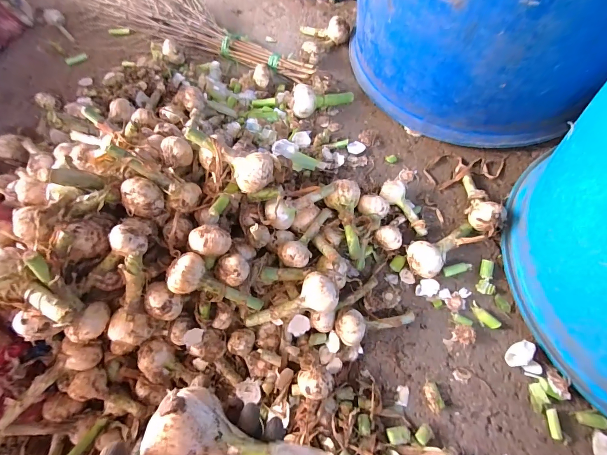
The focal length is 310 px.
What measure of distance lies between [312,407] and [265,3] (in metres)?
1.007

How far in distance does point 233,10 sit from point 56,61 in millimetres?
496

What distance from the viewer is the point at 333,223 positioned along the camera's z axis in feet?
1.746

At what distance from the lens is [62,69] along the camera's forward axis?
822 millimetres

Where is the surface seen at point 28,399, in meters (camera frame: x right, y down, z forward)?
(-0.347, 0.217, 0.392)

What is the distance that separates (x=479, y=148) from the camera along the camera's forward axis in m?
0.630

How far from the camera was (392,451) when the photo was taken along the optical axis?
426 millimetres

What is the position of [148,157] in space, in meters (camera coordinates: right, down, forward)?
(-0.229, -0.104, 0.457)

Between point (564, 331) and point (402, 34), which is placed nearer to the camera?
point (564, 331)

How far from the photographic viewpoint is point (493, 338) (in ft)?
1.603

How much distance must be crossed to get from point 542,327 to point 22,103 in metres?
1.180

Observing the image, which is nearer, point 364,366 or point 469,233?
point 364,366

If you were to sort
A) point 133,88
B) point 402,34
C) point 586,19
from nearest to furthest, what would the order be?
point 586,19 < point 402,34 < point 133,88

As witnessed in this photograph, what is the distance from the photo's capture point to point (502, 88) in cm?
49.9

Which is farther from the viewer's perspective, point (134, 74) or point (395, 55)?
point (134, 74)

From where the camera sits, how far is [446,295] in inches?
20.21

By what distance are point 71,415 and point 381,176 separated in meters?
0.638

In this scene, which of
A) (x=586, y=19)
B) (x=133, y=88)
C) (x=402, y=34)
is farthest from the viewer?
(x=133, y=88)

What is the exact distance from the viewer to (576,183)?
37.6 centimetres

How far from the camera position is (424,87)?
0.562 metres

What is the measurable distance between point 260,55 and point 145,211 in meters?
0.504

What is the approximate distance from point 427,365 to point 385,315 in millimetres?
94

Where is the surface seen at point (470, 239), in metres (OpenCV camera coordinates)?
(0.285, 0.021, 0.527)
